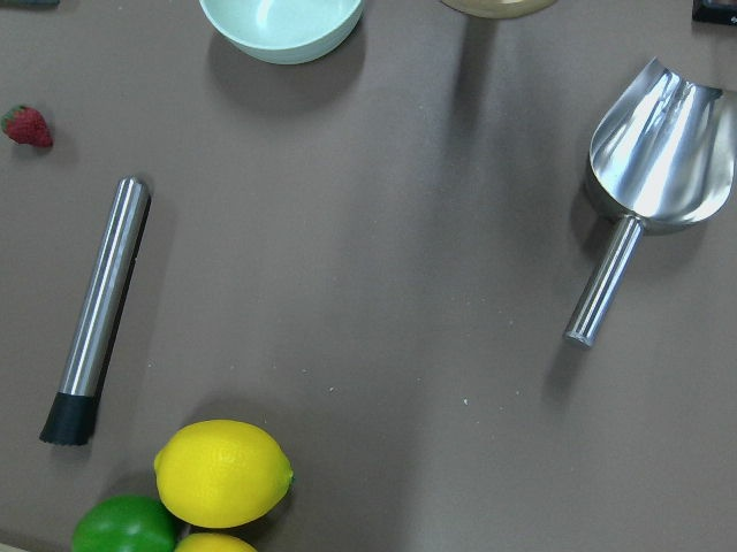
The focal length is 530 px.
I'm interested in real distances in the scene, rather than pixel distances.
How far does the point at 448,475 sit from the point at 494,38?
34.2cm

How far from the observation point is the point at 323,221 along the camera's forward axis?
41.6 cm

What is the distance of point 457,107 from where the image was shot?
42.4cm

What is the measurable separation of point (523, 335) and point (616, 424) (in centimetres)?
8.6

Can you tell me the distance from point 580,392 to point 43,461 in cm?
39.9

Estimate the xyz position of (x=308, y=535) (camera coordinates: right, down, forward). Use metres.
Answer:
(-0.043, 0.182, 0.371)

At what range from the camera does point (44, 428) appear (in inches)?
14.99

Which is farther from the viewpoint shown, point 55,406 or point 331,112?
point 331,112

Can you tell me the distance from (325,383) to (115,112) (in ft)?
0.959

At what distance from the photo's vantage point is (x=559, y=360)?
0.379m

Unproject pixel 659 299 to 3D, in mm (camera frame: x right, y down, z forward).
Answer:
(207, 18, 380)

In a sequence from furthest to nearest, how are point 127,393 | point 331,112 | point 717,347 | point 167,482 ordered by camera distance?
1. point 331,112
2. point 127,393
3. point 717,347
4. point 167,482

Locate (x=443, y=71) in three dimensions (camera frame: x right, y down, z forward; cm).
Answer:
(6.0, -16.4, 43.2)

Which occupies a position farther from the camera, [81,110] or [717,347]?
[81,110]

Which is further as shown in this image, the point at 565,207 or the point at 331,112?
the point at 331,112

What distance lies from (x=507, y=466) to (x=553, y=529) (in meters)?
0.049

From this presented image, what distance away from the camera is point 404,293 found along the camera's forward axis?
1.307ft

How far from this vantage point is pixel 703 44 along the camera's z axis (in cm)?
41.6

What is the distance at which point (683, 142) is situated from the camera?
1.257 ft

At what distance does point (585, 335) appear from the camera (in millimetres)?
323

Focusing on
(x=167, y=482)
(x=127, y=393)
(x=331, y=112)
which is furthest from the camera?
(x=331, y=112)

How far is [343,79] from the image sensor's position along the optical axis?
439 mm

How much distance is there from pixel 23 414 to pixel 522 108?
17.88 inches
